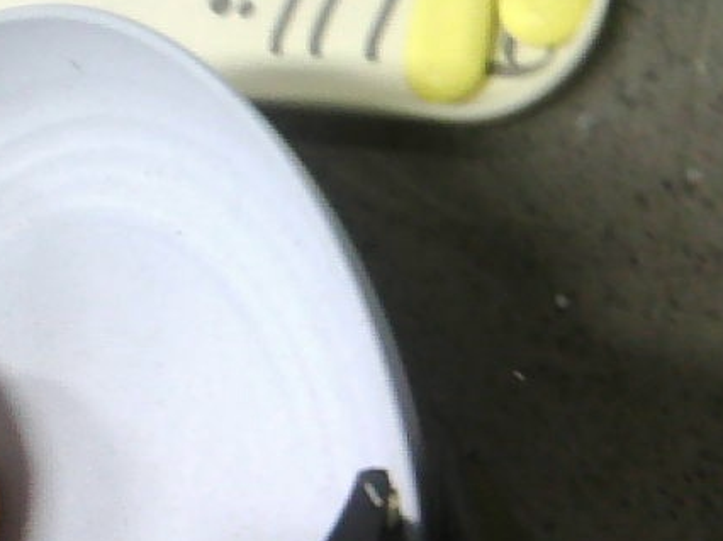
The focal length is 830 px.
Q: How much is the distance from the surface at (567,435) to the surface at (576,146)?
A) 3 in B) 4 in
A: A)
Q: Distance of the surface at (700,370) from the lens?
A) 2 in B) 3 in C) 7 in D) 5 in
A: C)
Q: farther from camera: the surface at (472,73) or the surface at (99,119)?
A) the surface at (99,119) B) the surface at (472,73)
A: B)
Q: What's the distance from my viewpoint to the surface at (526,185)?
A) 26 in B) 8 in C) 14 in
A: B)
Q: Need depth of the surface at (576,146) from the camera.
A) 8 in B) 5 in
A: A)
